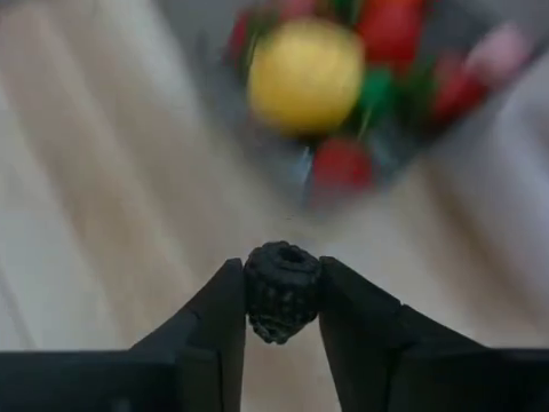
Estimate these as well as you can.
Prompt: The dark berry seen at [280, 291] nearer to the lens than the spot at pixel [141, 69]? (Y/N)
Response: Y

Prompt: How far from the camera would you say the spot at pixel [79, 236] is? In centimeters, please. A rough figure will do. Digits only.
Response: 20

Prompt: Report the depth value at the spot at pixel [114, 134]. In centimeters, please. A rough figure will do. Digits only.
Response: 21

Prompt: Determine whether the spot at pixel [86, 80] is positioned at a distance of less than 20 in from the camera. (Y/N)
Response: Y

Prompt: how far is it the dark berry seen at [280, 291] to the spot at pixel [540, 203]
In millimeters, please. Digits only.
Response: 130

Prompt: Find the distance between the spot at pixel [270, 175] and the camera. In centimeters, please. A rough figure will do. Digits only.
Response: 21

